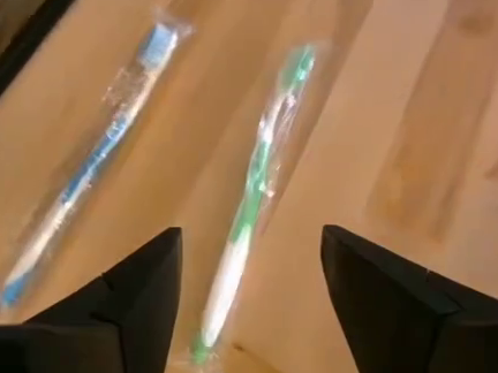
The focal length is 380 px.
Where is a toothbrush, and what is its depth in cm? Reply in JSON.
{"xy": [163, 40], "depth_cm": 23.7}
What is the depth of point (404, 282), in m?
0.072
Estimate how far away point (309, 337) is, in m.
0.182
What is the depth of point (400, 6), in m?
0.243
